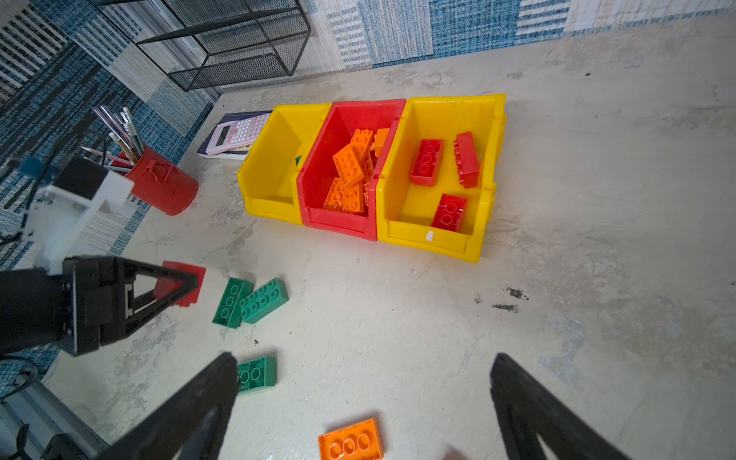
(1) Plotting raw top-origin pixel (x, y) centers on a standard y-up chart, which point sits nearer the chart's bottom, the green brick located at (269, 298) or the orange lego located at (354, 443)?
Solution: The green brick.
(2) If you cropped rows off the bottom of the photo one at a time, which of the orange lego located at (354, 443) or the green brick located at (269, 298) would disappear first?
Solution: The orange lego.
